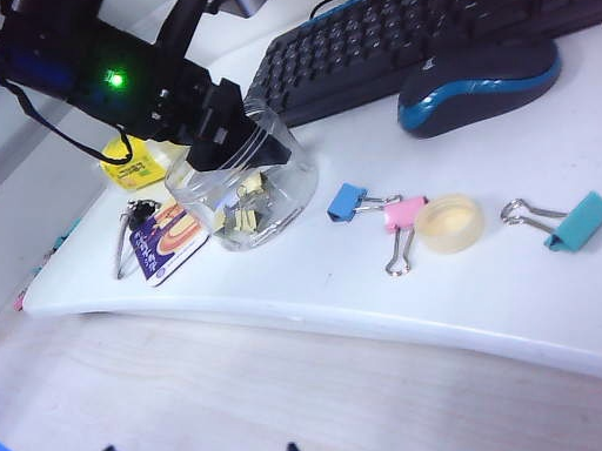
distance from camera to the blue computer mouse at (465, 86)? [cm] 31.6 centimeters
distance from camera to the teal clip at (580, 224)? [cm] 22.6 centimeters
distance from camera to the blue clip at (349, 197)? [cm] 35.1 centimeters
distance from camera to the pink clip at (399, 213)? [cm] 30.8 centimeters
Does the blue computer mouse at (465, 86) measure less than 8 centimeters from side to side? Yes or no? Yes
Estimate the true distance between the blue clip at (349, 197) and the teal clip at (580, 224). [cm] 14.7 centimeters
